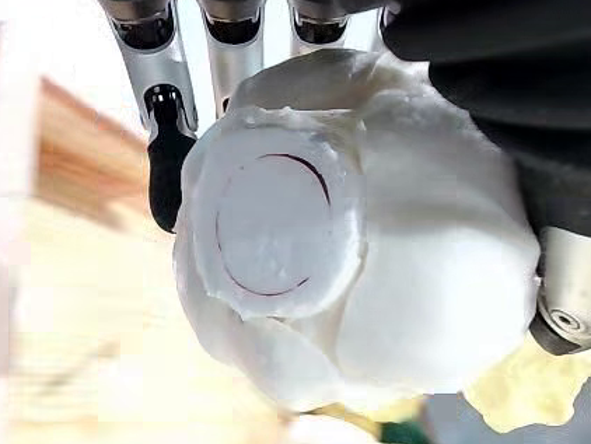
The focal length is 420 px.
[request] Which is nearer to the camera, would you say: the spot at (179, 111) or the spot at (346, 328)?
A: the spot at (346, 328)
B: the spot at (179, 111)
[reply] A
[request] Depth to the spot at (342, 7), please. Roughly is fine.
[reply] 7 centimeters
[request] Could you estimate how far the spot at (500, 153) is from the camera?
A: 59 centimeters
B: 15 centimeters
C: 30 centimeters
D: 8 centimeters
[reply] D
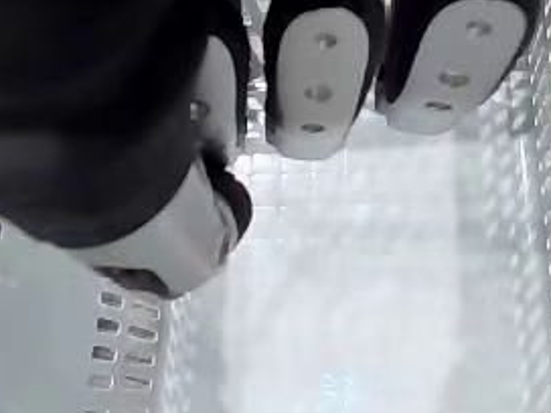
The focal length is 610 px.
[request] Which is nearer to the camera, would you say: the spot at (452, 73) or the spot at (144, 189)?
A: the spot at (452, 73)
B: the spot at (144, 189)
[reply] B
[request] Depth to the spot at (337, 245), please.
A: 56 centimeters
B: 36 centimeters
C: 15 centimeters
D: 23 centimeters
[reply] B
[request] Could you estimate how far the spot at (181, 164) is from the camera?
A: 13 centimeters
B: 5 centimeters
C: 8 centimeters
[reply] C
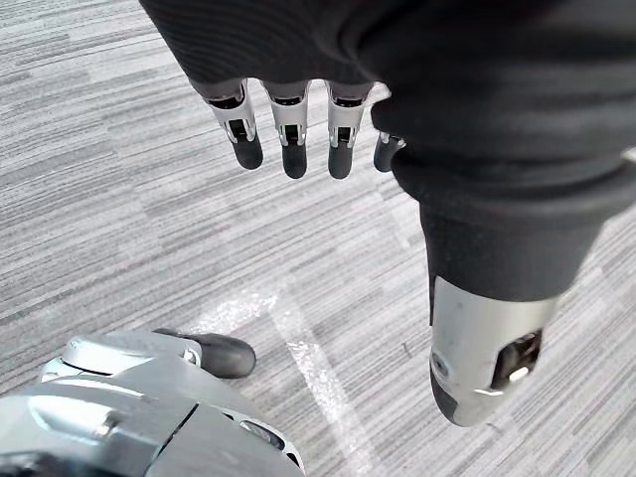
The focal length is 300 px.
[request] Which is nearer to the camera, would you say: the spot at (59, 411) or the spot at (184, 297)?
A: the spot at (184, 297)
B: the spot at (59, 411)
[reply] B
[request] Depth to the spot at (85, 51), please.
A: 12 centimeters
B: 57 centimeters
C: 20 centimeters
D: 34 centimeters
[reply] B
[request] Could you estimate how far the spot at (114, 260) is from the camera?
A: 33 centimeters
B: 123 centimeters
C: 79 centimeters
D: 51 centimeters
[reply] D
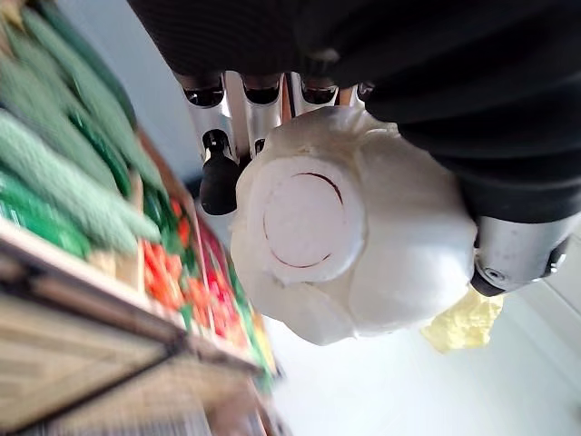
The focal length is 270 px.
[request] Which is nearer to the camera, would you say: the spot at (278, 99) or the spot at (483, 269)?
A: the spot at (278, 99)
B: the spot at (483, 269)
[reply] B
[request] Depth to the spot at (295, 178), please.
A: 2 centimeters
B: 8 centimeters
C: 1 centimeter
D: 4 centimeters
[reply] B
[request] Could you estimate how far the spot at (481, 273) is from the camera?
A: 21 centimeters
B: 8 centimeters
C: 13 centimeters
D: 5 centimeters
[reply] B
